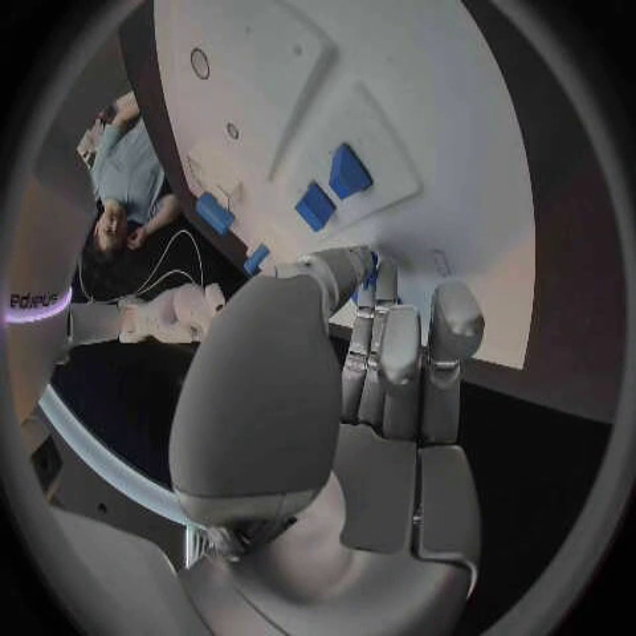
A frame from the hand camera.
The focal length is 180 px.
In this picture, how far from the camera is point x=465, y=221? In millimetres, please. 74 mm
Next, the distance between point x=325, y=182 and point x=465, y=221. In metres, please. 0.086 m
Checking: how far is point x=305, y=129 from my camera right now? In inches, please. 3.3 in
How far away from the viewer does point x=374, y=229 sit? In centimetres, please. 12.4 cm
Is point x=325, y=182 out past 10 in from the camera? No
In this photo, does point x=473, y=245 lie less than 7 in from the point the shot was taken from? Yes
